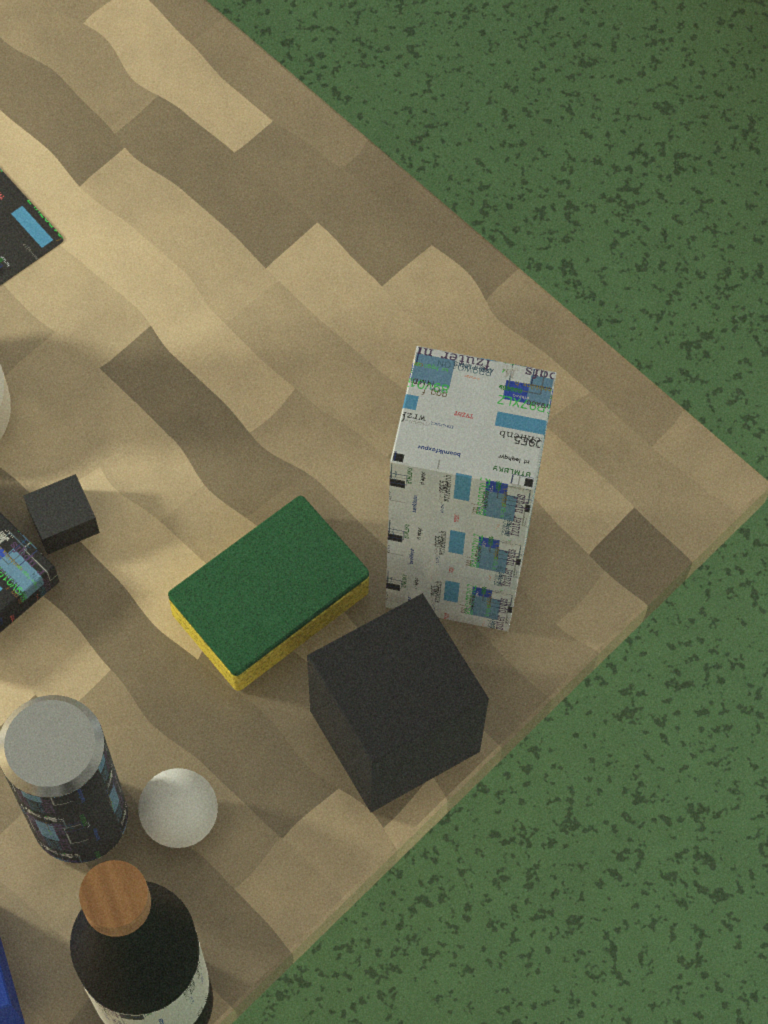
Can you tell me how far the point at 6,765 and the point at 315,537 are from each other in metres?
0.245

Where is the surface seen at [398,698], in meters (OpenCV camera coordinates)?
(0.008, 0.097, 1.153)

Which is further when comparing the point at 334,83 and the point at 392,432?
the point at 334,83

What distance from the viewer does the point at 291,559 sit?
1.250m

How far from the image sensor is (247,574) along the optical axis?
124.6 centimetres

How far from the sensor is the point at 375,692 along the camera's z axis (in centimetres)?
115.4

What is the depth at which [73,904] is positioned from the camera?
1202 mm

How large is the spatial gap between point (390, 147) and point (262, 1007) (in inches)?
37.15

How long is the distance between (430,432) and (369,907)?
1.069 metres

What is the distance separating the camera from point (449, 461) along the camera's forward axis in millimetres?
1093

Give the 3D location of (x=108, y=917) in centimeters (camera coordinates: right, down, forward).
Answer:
(-12.0, 17.6, 96.6)

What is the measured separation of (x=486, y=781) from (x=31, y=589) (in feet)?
3.138

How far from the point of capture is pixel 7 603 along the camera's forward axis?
1246 mm

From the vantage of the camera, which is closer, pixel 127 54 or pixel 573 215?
pixel 127 54

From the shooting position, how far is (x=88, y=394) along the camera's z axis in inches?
52.22

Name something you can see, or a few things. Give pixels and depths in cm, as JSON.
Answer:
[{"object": "box", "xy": [465, 484], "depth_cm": 109.9}, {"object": "bottle", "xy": [138, 950], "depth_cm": 100.9}]

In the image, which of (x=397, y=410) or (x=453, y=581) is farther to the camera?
(x=397, y=410)

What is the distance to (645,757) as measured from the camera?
2.148 metres
